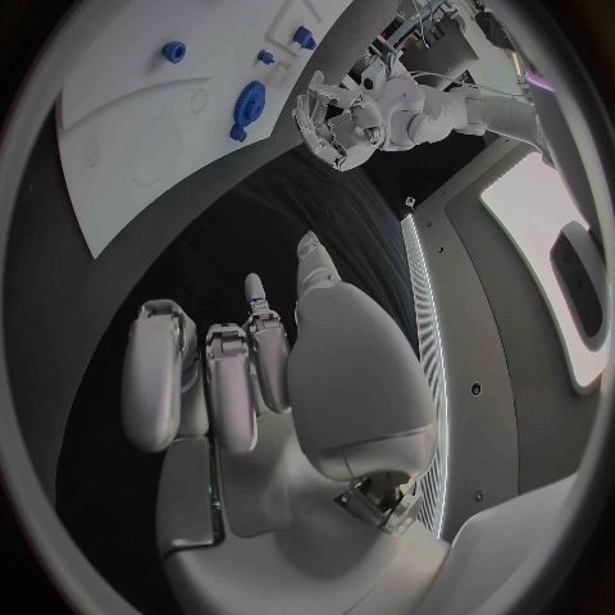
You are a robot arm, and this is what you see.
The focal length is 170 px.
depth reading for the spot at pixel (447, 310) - 1.43 m
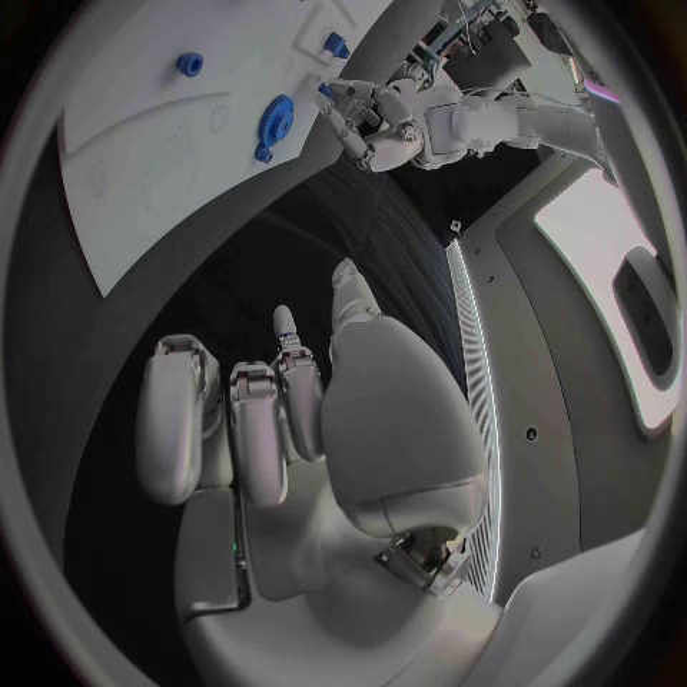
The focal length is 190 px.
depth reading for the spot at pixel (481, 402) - 1.39 m
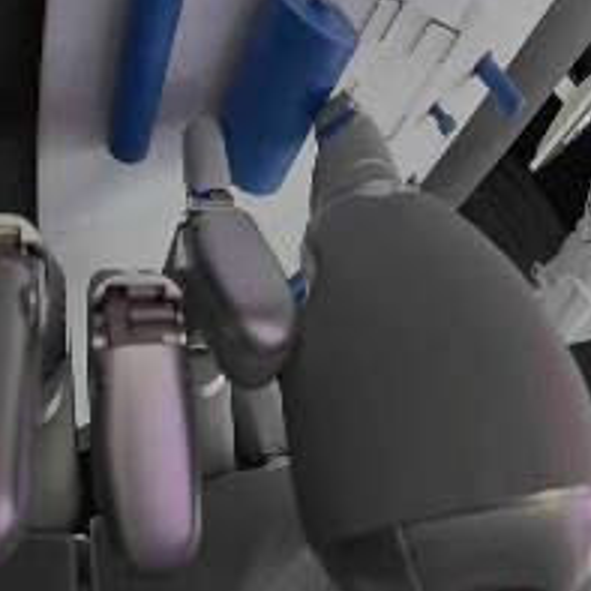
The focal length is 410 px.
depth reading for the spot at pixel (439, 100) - 0.27 m
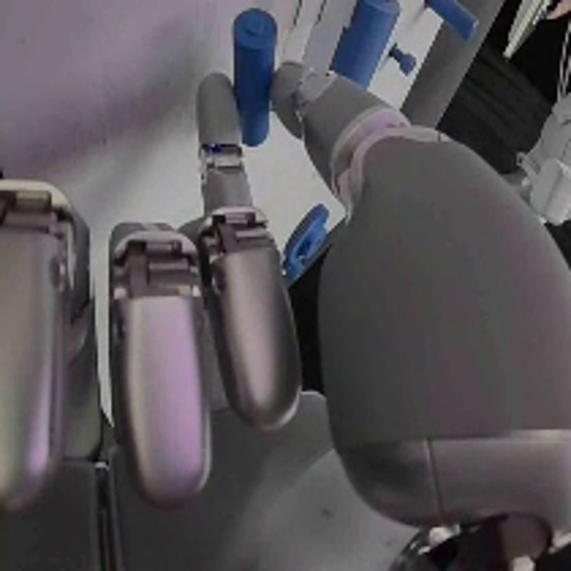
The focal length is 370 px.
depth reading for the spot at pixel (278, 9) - 0.13 m
